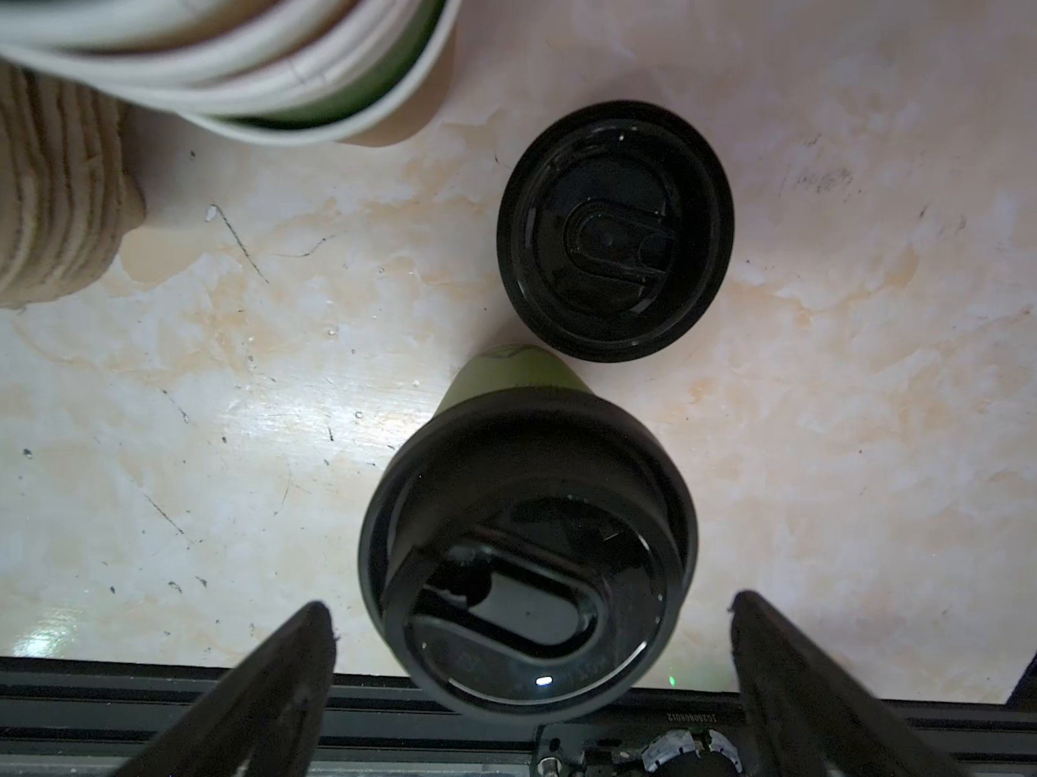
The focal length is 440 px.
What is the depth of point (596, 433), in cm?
10.5
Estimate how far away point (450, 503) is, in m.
0.095
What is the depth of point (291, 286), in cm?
19.8
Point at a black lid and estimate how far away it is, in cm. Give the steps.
Pixel: (616, 219)
Edges: (497, 231), (733, 231)
Size in the image = 733 − 497 = 236 px
True size ≈ 9.3 cm
Depth = focal length × true size / size in the image = 440 × 9.3 / 236 = 17.3 cm
